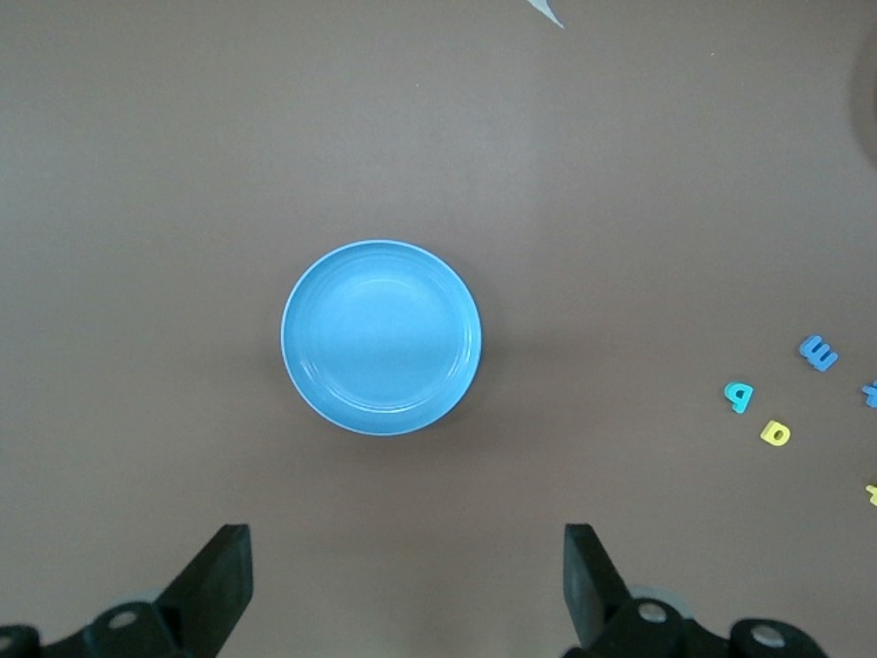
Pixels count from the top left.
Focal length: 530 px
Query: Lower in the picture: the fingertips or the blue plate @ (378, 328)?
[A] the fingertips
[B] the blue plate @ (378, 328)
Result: [A] the fingertips
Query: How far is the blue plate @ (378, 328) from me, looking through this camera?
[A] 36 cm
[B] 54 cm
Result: [B] 54 cm
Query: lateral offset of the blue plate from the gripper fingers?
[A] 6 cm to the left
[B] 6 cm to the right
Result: [A] 6 cm to the left
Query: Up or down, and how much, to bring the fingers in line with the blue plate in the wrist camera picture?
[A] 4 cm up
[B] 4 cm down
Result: [A] 4 cm up
